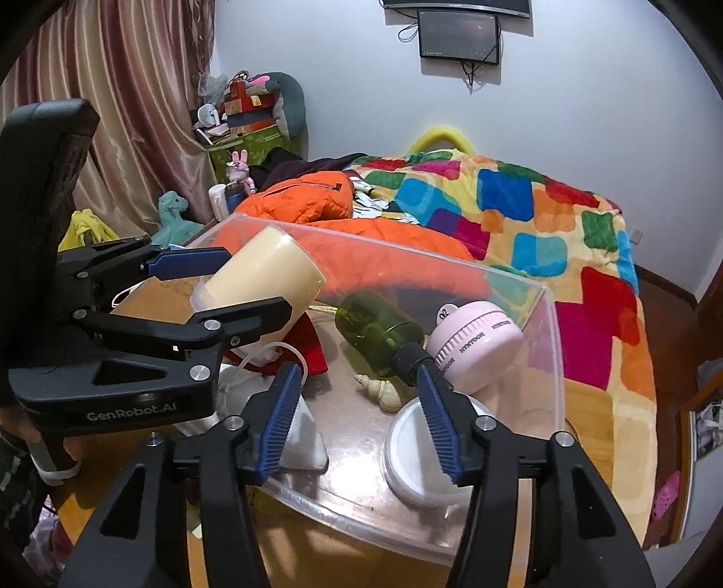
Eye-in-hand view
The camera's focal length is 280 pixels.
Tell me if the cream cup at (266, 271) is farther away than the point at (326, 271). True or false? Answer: False.
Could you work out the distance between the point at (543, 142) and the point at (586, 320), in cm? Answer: ~125.0 centimeters
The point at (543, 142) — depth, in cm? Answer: That's 102.9 centimeters.
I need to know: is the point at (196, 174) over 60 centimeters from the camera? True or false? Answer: True.
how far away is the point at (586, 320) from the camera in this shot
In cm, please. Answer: Approximately 33.5 centimeters.
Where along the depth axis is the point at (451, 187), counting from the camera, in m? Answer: Roughly 0.627 meters.
